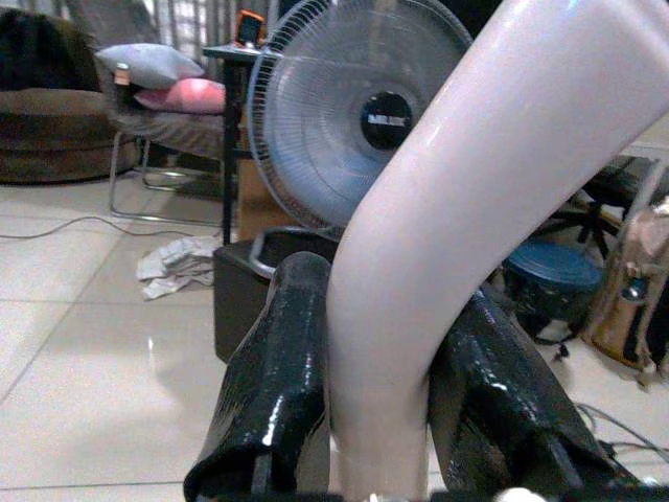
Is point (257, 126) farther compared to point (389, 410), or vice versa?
point (257, 126)

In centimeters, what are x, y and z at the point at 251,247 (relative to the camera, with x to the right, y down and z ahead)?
(-18.4, 0.6, 90.6)

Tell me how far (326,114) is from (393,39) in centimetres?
17.0

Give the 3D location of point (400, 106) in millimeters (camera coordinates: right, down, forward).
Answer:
(107, -234, 721)

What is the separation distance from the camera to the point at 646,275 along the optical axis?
110.3cm

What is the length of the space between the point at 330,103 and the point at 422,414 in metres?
0.687

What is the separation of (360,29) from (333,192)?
10.72 inches

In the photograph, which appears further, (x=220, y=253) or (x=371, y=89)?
(x=220, y=253)

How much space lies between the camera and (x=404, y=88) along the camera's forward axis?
28.59 inches

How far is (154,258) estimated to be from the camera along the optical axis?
1.332 meters

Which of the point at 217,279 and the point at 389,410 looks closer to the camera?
the point at 389,410

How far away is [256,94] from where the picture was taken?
0.698m

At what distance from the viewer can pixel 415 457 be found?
0.082 meters

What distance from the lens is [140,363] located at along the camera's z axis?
965mm

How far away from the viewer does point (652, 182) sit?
1.167 metres

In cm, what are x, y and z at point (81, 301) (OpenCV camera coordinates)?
(-68.8, 15.4, 113.0)

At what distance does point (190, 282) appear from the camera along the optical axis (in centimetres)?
127.1

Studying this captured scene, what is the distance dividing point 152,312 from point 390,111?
32.46 inches

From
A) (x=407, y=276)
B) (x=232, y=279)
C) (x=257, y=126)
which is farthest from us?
(x=232, y=279)

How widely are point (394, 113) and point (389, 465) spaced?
696 millimetres

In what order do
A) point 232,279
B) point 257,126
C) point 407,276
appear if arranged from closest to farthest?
1. point 407,276
2. point 257,126
3. point 232,279

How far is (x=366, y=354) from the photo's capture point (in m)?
0.069
